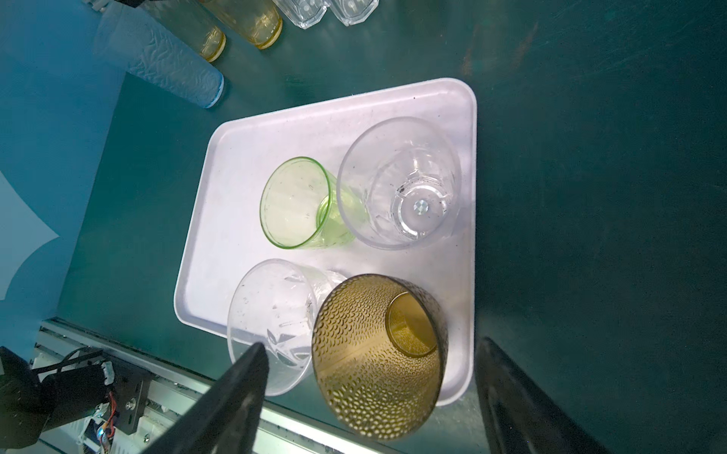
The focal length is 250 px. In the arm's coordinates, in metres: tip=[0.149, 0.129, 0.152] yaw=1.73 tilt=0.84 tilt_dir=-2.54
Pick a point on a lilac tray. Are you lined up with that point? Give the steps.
Lilac tray: pixel (243, 165)
Where the gripper would land if lowered straight down: (433, 312)
Error right in the image ≈ -0.255 m
Error up in the image ≈ 0.179 m
Image right, in the arm's axes = (cos(yaw), sin(yaw)) = (cos(1.73), sin(1.73)) = (-0.159, 0.987)
Image up, in the arm's axes = (-sin(yaw), cos(yaw)) = (-0.987, -0.159)
Move = error right × image right + error up × image up = -0.255 × (-0.159, 0.987) + 0.179 × (-0.987, -0.159) = (-0.136, -0.280) m
Target = tip + move = (0.149, 0.129) + (-0.136, -0.280) = (0.013, -0.151) m
Length of the move = √((-0.136)² + (-0.280)²) = 0.311 m
Lined up (within 0.02 m)? 0.311 ≥ 0.02, so no
